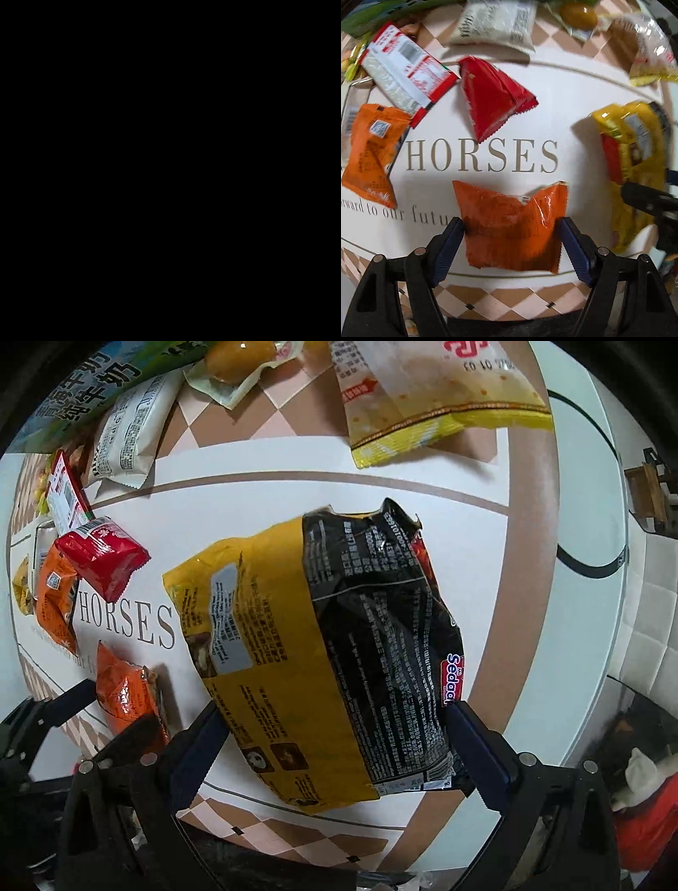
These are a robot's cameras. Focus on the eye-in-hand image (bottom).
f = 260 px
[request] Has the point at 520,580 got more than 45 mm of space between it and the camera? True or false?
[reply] true
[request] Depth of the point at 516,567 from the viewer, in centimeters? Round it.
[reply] The camera is 10 cm from the point at 516,567.
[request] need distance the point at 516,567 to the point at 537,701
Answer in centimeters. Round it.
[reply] ~15 cm
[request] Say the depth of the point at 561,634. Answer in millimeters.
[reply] Depth: 152 mm.
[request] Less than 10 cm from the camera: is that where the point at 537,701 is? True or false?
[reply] false
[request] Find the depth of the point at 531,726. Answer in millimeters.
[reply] Looks like 176 mm.
